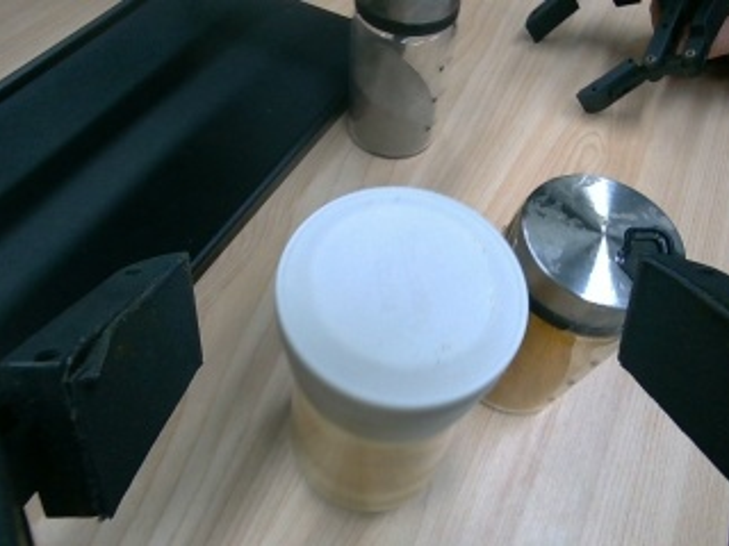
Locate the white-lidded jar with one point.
(402, 342)
